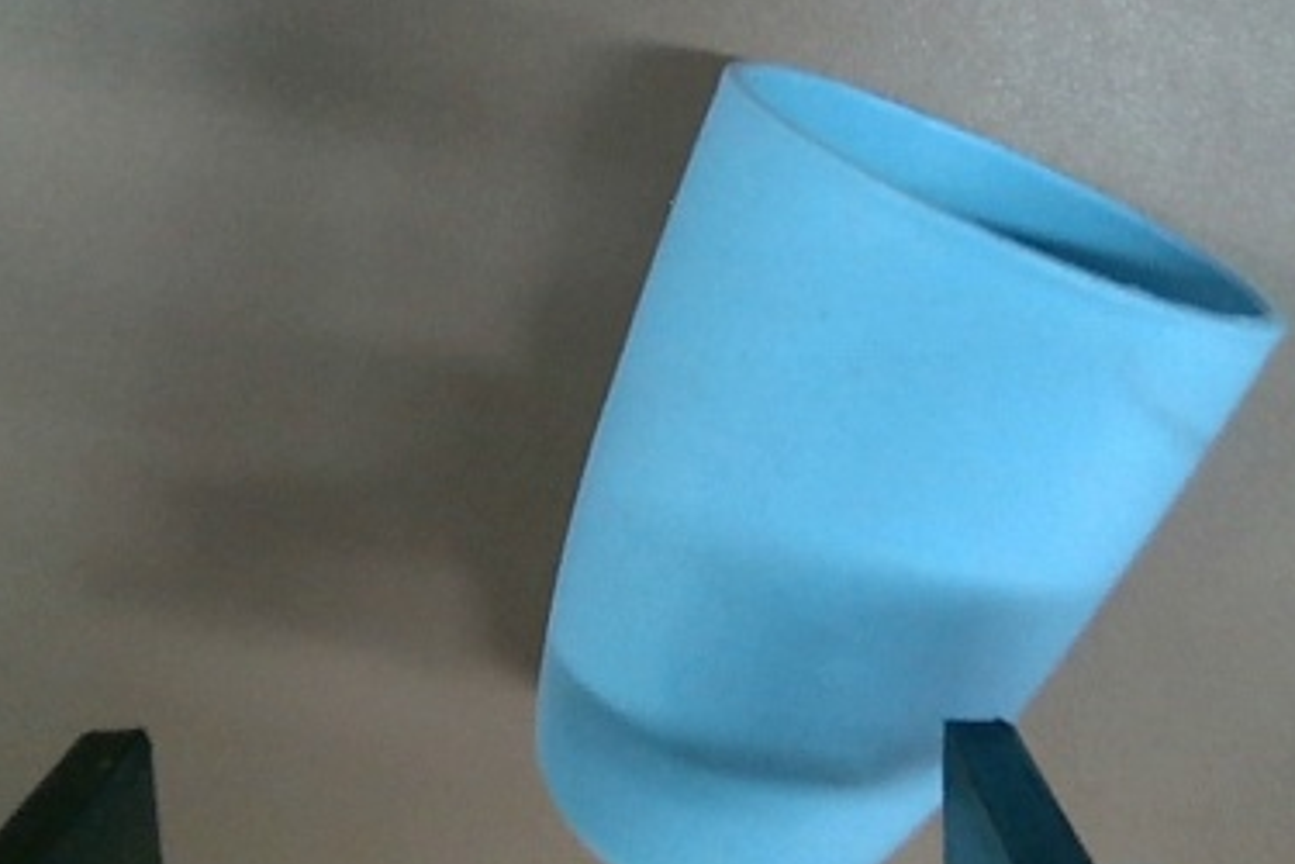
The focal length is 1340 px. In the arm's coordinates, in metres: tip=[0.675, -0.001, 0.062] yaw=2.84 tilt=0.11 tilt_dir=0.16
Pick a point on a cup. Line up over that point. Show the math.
Cup: at (858, 502)
Where the gripper would land: (570, 685)
Error right in the image ≈ 0.035 m
Error up in the image ≈ 0.034 m
Image right, in the arm's axes = (cos(yaw), sin(yaw)) = (cos(2.84), sin(2.84)) = (-0.955, 0.297)
Image up, in the arm's axes = (-sin(yaw), cos(yaw)) = (-0.297, -0.955)
Move = error right × image right + error up × image up = 0.035 × (-0.955, 0.297) + 0.034 × (-0.297, -0.955) = (-0.044, -0.022) m
New position = tip + move = (0.675, -0.001) + (-0.044, -0.022) = (0.631, -0.023) m
Length of the move = √((-0.044)² + (-0.022)²) = 0.049 m
Lined up before moving (within 0.02 m)? 0.049 ≥ 0.02, so no
